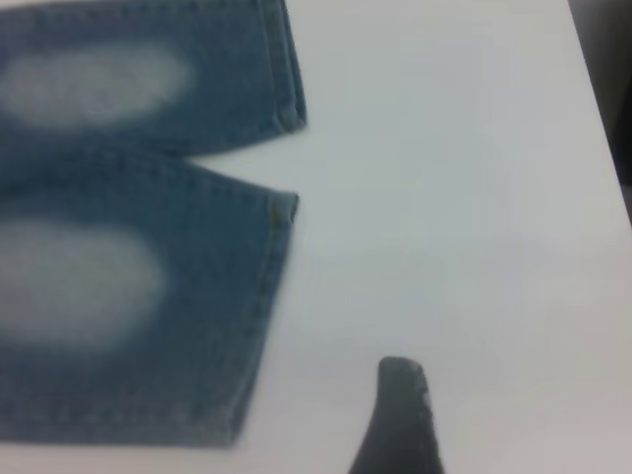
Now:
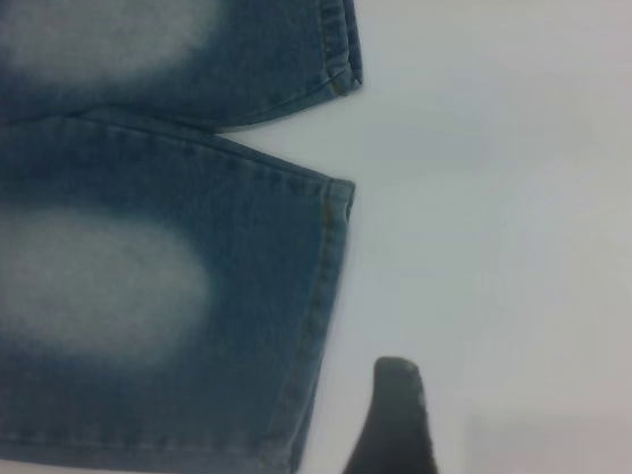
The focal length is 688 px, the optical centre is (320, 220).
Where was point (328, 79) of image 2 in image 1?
[278, 121]
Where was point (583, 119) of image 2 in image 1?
[490, 148]
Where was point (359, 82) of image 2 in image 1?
[304, 122]
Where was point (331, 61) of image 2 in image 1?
[281, 109]
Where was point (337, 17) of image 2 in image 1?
[286, 78]
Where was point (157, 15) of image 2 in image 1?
[134, 79]
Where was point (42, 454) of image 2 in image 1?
out of view
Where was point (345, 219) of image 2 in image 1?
[290, 221]
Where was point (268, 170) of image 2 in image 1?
[223, 187]
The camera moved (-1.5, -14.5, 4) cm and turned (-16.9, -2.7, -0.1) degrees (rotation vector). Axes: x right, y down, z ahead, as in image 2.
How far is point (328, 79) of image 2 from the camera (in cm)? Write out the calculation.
Match in image 1: (278, 121)
Lens distortion: small
Without the rotation = (278, 121) rotated by (16.9, 2.7, 0.1) degrees = (309, -102)
Disparity in y = -102 - 79 = -181 px
Pixels from centre = -102 - 220 = -322 px
Depth = (focal length * move down - pixels from centre * move ahead) / disparity = (688 * (-14.5) - (-322) * 4) / (-181) = (-9976 - (-1288)) / (-181) = -8688 / (-181) = 48.0 cm
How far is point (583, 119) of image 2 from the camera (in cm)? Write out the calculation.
Match in image 1: (490, 148)
Lens distortion: small
Without the rotation = (490, 148) rotated by (16.9, 2.7, 0.1) degrees = (541, -73)
Disparity in y = -73 - 119 = -192 px
Pixels from centre = -73 - 220 = -293 px
Depth = (focal length * move down - pixels from centre * move ahead) / disparity = (688 * (-14.5) - (-293) * 4) / (-192) = (-9976 - (-1172)) / (-192) = -8804 / (-192) = 45.9 cm
